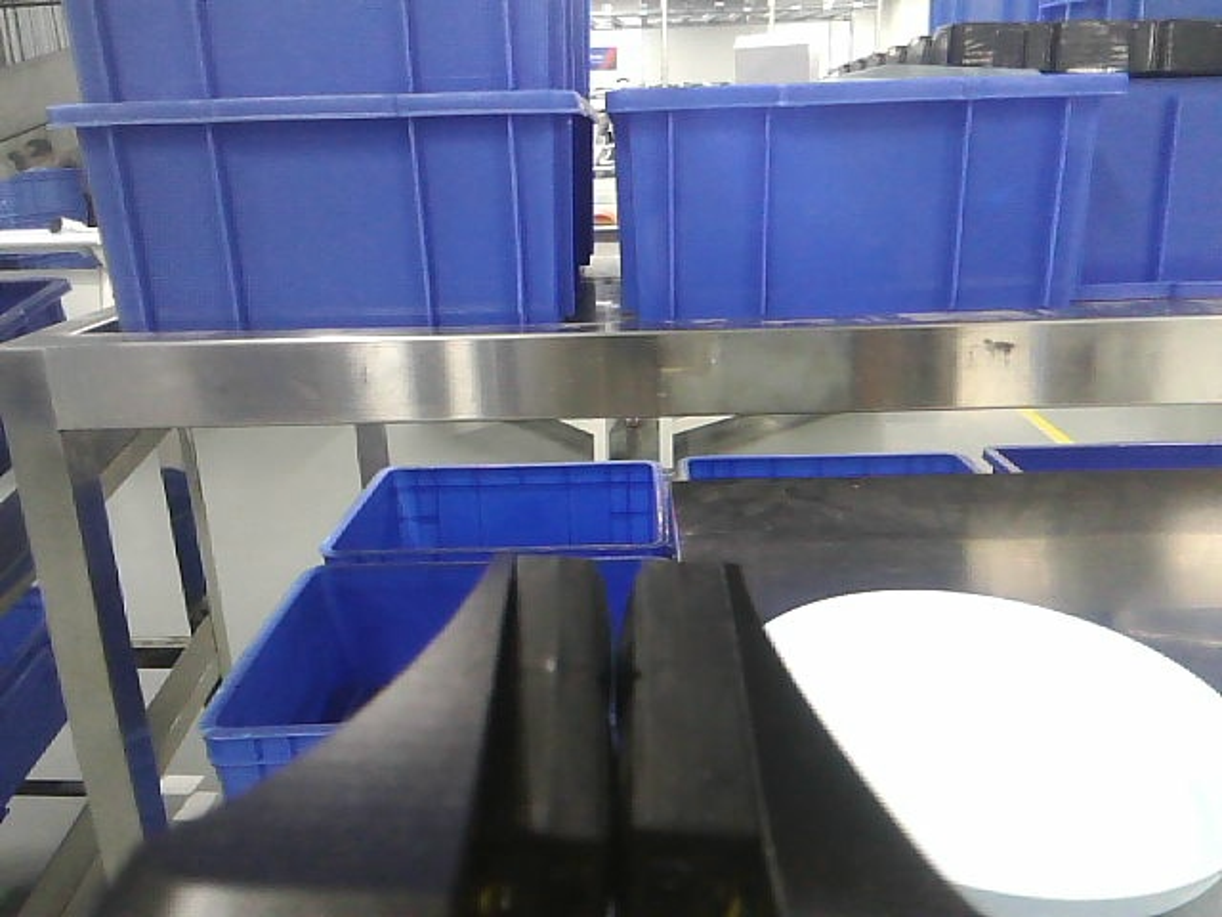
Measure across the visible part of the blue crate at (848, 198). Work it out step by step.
Real span: about 32.2 cm
Endpoints: (620, 209), (1087, 188)
Apparent span = sqrt((1087 - 620)^2 + (209 - 188)^2) = 467 px
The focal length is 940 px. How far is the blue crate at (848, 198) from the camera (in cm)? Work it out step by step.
Distance from the camera = focal length * real span / apparent span = 940 * 32.2 / 467 = 64.8 cm
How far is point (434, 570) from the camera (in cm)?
111.7
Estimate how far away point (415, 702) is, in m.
0.08
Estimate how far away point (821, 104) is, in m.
0.63
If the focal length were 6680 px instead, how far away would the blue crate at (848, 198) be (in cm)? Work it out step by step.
Distance from the camera = focal length * real span / apparent span = 6680 * 32.2 / 467 = 460.6 cm
